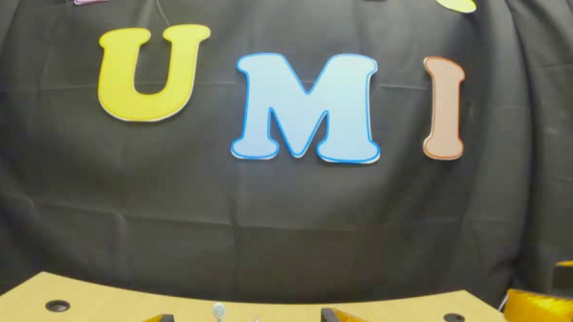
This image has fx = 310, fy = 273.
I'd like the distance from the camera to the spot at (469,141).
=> 894 millimetres
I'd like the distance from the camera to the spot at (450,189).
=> 882 millimetres
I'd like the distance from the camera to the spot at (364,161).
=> 859 millimetres
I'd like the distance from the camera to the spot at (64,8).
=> 792 millimetres
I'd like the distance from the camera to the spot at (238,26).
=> 860 millimetres
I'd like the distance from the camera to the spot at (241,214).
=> 817 millimetres
